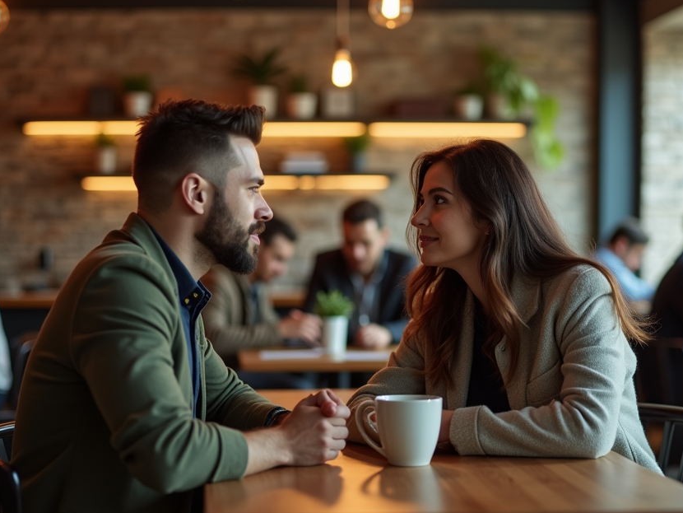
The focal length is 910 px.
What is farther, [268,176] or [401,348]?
[268,176]

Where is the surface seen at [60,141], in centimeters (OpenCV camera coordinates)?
(-220, -90, 713)

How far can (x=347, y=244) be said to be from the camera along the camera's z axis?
4.30m

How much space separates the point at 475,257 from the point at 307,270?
17.4 feet

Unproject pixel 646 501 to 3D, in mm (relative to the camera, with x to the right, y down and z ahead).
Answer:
(414, 332, 1228)

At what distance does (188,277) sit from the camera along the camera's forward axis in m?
1.58

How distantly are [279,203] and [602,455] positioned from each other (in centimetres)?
575

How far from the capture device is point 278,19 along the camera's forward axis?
7113 mm

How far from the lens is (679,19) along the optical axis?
6.71 m

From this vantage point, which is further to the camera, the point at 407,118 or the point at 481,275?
the point at 407,118

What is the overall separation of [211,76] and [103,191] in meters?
1.24

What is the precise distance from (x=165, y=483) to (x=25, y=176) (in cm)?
634

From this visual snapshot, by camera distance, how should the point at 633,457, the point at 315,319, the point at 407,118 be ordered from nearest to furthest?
the point at 633,457 → the point at 315,319 → the point at 407,118

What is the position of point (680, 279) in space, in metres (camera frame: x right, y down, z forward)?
(1.60, 0.11, 4.30)

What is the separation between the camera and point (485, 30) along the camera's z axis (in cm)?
718

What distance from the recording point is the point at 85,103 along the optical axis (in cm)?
711

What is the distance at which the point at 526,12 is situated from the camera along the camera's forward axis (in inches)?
283

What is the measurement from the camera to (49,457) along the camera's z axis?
1.41 meters

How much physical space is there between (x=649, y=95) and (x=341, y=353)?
4.53 meters

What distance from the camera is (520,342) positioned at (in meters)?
1.75

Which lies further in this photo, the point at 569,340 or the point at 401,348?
the point at 401,348

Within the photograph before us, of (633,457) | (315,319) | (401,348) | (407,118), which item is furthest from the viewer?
(407,118)

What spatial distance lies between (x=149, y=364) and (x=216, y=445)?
15 cm
